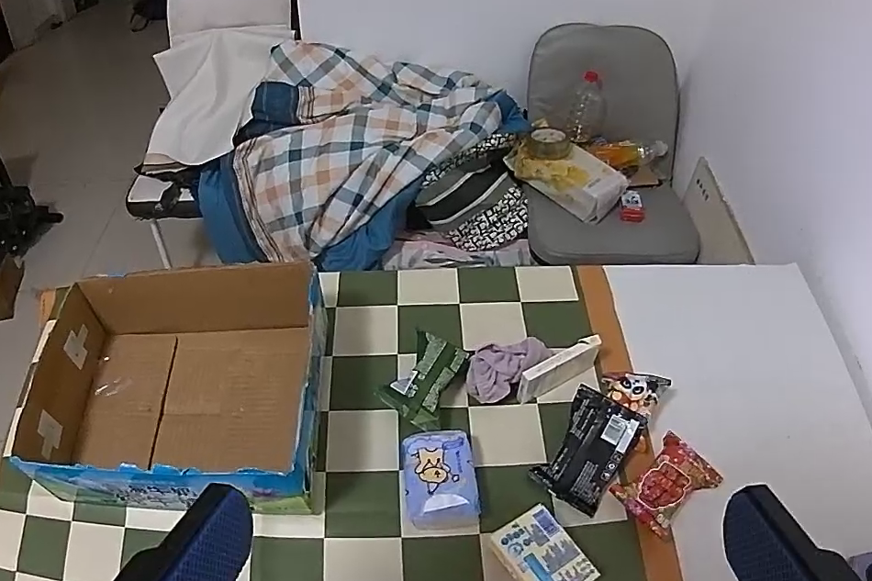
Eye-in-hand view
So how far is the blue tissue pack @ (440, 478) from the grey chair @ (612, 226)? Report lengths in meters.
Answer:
About 0.883 m.
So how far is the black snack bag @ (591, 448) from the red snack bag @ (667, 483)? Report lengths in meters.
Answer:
About 0.093 m.
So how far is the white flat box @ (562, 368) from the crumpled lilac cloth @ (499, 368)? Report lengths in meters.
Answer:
About 0.071 m.
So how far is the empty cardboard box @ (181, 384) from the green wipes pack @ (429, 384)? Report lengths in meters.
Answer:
About 0.315 m.
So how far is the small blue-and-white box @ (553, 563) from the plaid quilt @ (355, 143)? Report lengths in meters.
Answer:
About 0.995 m.
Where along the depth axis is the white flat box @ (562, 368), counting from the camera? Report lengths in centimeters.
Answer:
Roughly 64.0 cm from the viewpoint.
